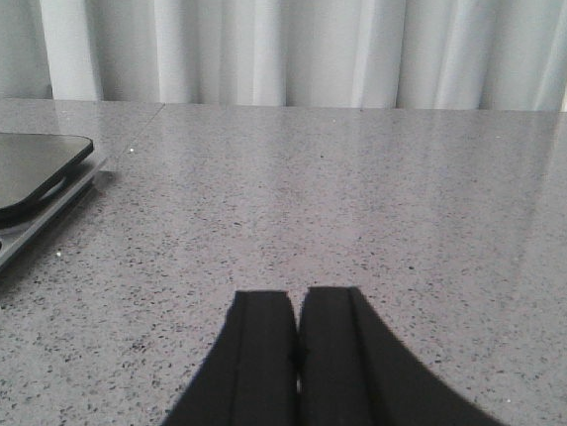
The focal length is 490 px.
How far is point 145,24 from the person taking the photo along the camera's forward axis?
2.153 feet

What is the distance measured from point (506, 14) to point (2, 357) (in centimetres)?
70.2

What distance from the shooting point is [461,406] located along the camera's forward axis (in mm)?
68

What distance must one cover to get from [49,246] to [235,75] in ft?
1.43

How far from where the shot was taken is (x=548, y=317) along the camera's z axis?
272mm

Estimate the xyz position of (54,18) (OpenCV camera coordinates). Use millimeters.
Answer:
(-299, -254, 634)

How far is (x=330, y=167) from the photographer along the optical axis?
470mm

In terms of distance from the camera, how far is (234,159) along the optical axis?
18.94 inches

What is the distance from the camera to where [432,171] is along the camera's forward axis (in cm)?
46.9

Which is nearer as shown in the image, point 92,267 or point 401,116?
point 92,267

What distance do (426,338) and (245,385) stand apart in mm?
197

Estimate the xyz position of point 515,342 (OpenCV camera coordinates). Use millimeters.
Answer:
(118, 66, 253)

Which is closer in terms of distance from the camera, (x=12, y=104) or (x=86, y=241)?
(x=86, y=241)

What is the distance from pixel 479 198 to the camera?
415mm

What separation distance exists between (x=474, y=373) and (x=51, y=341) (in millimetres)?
204

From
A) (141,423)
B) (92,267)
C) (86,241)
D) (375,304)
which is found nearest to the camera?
(141,423)

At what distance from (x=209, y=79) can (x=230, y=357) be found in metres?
0.66

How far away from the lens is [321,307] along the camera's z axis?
100 millimetres

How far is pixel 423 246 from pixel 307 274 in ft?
0.30

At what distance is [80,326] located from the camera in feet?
0.83

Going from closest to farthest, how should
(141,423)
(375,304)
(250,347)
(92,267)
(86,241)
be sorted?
(250,347) → (141,423) → (375,304) → (92,267) → (86,241)

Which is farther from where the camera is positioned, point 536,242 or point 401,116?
point 401,116

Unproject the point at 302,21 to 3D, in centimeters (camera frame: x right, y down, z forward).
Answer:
(2.6, -26.5, 66.6)
